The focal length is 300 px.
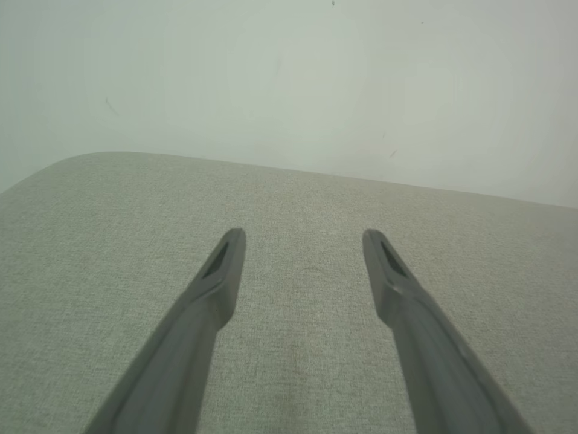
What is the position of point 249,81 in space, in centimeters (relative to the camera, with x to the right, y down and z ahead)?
(-7.6, -26.0, 57.1)

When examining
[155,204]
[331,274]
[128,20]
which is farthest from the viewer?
[128,20]

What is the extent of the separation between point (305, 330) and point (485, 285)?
187 mm

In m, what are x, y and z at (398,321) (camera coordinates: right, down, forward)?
(0.030, 0.028, 0.077)

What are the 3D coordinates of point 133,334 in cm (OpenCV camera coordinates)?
(-10.5, 8.0, 19.3)

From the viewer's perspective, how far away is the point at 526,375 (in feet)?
0.652

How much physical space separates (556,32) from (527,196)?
35.6 centimetres

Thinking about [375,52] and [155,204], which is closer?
[155,204]

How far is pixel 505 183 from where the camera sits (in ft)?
2.229

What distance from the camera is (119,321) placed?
19.9 centimetres

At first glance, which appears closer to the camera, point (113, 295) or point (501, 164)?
point (113, 295)

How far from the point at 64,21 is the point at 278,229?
22.33 inches

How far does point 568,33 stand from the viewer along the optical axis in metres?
0.528

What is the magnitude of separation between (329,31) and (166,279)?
520 mm

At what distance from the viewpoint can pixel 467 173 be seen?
66.7cm

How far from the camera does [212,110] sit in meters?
0.595

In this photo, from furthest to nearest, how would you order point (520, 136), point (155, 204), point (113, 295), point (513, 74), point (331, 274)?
point (520, 136)
point (513, 74)
point (155, 204)
point (331, 274)
point (113, 295)

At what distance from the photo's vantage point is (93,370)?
0.172m

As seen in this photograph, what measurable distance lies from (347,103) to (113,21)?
45.0 cm

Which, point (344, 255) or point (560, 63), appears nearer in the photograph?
point (344, 255)

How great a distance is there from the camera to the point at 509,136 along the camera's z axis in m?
0.626

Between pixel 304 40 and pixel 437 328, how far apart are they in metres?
0.589

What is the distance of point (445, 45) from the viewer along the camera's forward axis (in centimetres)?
54.4
